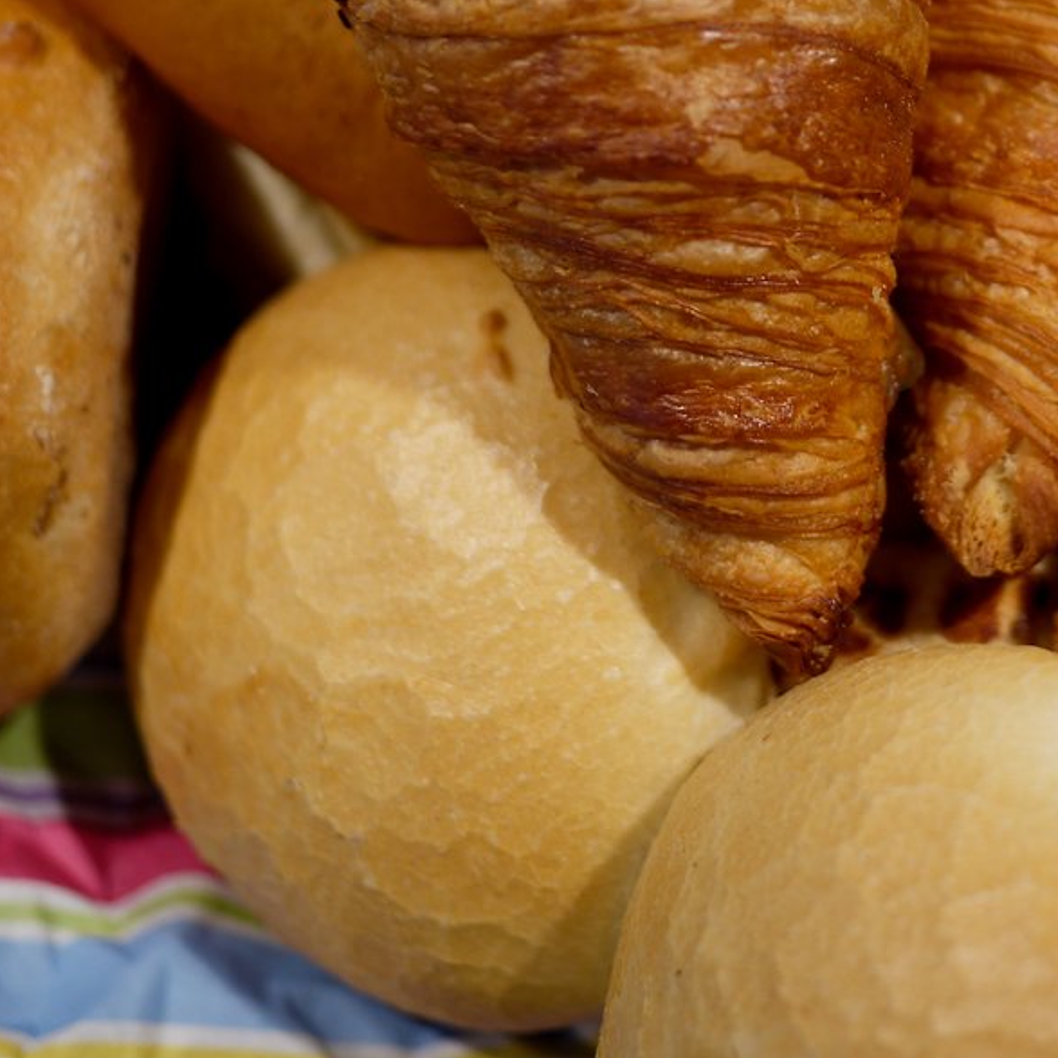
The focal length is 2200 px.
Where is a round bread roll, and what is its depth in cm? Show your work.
Position in the image: (417, 649)
Opposite edges: (319, 274), (514, 1022)
Size in the image = √((514 − 319)² + (1022 − 274)²) = 773 px
True size ≈ 8.8 cm
Distance from the camera = focal length × true size / size in the image = 2200 × 8.8 / 773 = 25.0 cm
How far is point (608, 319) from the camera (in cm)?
22.4
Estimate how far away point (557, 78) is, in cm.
21.3
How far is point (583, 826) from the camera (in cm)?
24.6
